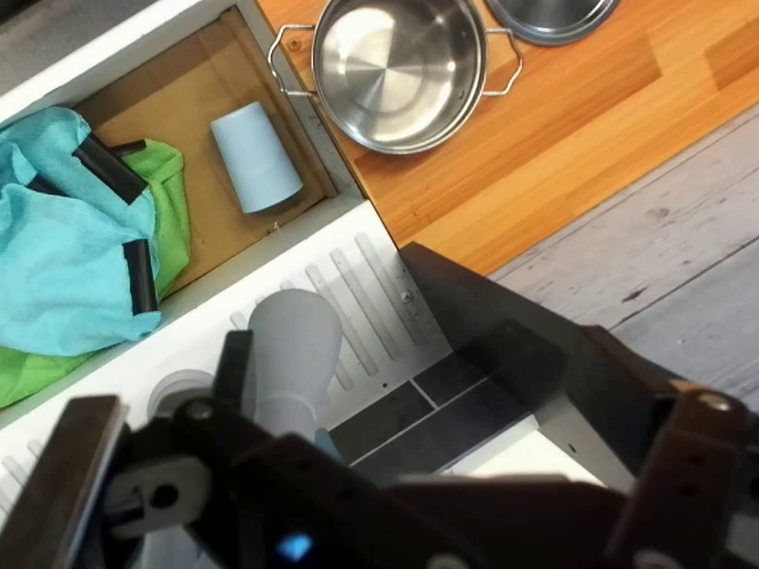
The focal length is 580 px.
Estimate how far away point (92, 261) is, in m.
0.377
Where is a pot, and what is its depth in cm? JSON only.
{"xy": [399, 54], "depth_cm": 32.8}
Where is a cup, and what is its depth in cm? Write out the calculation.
Position in the image: (258, 164)
Opposite edges: (233, 112), (276, 204)
Size in the image = sqrt((276 - 233)^2 + (204 - 112)^2) = 102 px
Physical size: about 6.6 cm
Depth = focal length * physical size / size in the image = 580 * 6.6 / 102 = 37.5 cm
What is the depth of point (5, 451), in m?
0.360
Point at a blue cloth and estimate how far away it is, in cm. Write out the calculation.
Position in the image: (30, 243)
Opposite edges: (33, 114), (59, 354)
Size in the image = sqrt((59 - 33)^2 + (354 - 114)^2) = 241 px
Physical size: about 15.5 cm
Depth = focal length * physical size / size in the image = 580 * 15.5 / 241 = 37.3 cm
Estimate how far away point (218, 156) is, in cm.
42.2
